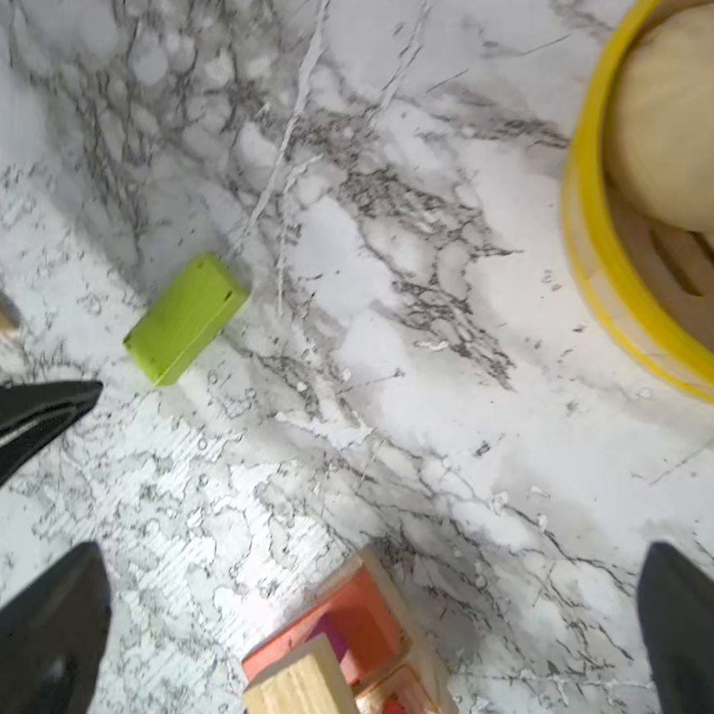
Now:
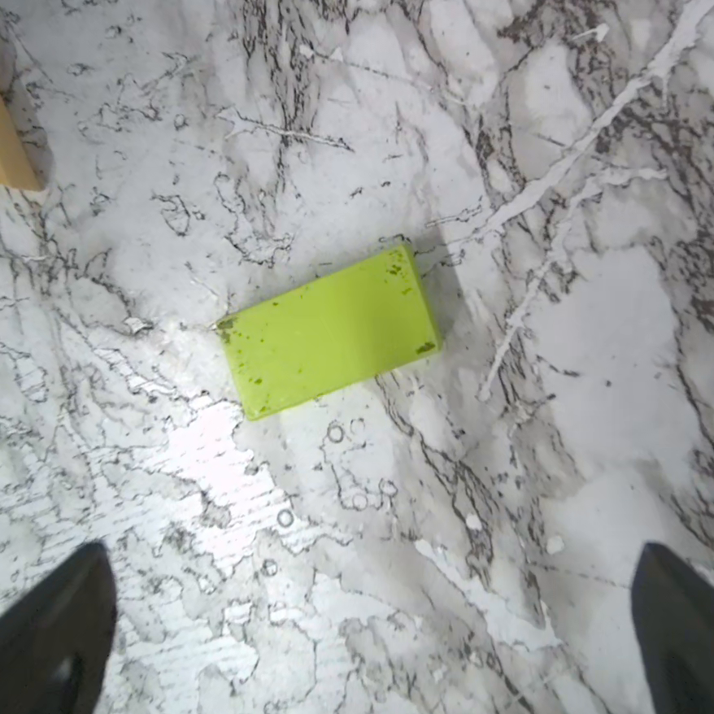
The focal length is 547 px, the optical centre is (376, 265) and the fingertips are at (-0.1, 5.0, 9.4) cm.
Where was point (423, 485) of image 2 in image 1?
[268, 380]
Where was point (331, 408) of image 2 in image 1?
[204, 364]
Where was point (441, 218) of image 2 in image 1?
[226, 233]
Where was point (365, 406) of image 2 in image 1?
[222, 352]
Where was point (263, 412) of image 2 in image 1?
[166, 384]
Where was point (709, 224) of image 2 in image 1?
[351, 168]
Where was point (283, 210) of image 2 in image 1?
[146, 271]
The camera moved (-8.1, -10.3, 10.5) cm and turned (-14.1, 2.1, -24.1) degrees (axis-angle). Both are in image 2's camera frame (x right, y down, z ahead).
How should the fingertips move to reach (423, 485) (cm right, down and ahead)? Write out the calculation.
Match in image 1: (268, 380)
Lens distortion: small
With the camera's turn undone = (268, 380) rotated by (14.1, -2.1, 24.1) degrees = (239, 190)
Disparity in y = 190 − 485 = -295 px
Pixels from centre = 190 − 265 = -75 px
Depth = (focal length × move down − pixels from centre × move ahead) / disparity = (547 × (-10.3) − (-75) × 10.5) / (-295) = (-5634.1 − (-787.5)) / (-295) = -4846.6 / (-295) = 16.4 cm
Right of the camera ≈ 1.4 cm
Down from the camera ≈ 6.2 cm
Offset = (right, down, depth) − fingertips = (1.4, 6.2, 16.4) − (-0.1, 5.0, 9.4) = (1.5, 1.2, 7.0) cm
Between the fingers? no
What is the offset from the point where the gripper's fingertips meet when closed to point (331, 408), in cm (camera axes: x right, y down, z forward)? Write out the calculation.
Match in image 1: (204, 364)
Lens distortion: small
With the camera's turn undone = (204, 364) rotated by (14.1, -2.1, 24.1) degrees = (184, 148)
Disparity in y = 148 − 408 = -260 px
Pixels from centre = 148 − 265 = -117 px
Depth = (focal length × move down − pixels from centre × move ahead) / disparity = (547 × (-10.3) − (-117) × 10.5) / (-260) = (-5634.1 − (-1228.5)) / (-260) = -4405.6 / (-260) = 16.9 cm
Right of the camera ≈ -1.4 cm
Down from the camera ≈ 4.2 cm
Offset = (right, down, depth) − fingertips = (-1.4, 4.2, 16.9) − (-0.1, 5.0, 9.4) = (-1.3, -0.8, 7.5) cm
Between the fingers? no
